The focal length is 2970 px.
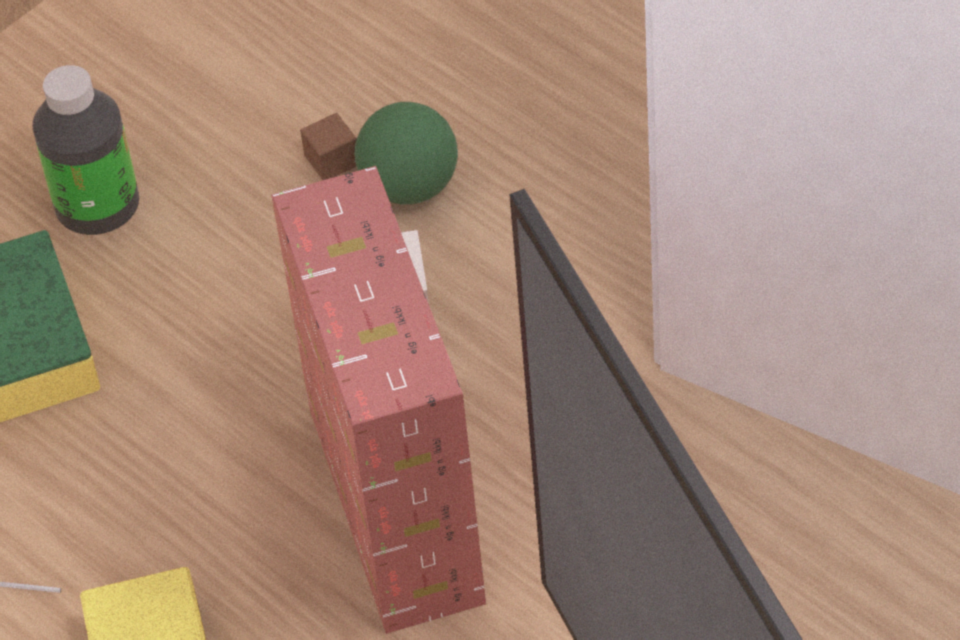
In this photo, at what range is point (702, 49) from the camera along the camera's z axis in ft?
5.227

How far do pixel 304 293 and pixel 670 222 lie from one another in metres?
0.228

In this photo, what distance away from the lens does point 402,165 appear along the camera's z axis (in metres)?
1.889

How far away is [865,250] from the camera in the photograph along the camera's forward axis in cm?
164.7

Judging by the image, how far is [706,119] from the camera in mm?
1636

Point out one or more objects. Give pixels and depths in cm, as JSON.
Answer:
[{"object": "bottle", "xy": [84, 154], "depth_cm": 187.7}, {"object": "cube", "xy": [329, 146], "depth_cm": 193.6}]

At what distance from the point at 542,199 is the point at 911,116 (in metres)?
0.431

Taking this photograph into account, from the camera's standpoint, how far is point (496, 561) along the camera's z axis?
1.763 metres

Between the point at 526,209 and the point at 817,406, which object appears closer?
the point at 526,209

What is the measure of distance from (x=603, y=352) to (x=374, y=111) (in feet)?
2.217

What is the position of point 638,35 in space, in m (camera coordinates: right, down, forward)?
(0.108, -0.193, 2.018)

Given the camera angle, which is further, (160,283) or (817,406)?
(160,283)

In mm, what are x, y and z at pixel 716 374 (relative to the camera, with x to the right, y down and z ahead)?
(144, 33, 1814)

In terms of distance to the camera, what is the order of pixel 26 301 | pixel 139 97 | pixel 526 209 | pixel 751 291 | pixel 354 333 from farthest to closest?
pixel 139 97 > pixel 26 301 > pixel 751 291 > pixel 354 333 > pixel 526 209

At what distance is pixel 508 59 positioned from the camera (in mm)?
2012

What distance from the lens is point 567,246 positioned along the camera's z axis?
190.8cm

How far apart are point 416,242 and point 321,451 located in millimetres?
145

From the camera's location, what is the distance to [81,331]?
1838 mm
